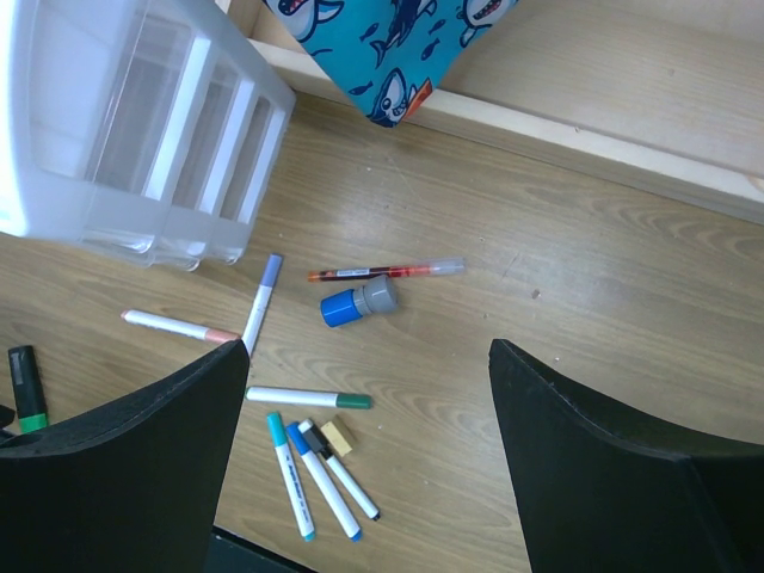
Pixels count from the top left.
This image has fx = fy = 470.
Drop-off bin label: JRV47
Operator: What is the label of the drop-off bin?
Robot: JRV47
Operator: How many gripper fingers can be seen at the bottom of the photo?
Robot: There are two gripper fingers.
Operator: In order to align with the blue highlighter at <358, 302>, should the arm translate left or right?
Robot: left
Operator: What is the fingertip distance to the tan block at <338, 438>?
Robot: ~11.5 in
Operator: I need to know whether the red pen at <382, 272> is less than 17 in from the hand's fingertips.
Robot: yes
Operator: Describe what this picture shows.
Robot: A gripper with two dark fingers is above a wooden surface scattered with markers and pens, with a clear plastic bin, a wooden tray and a teal shark-patterned item nearby.
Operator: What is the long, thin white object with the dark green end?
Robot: It is a marker with a green cap.
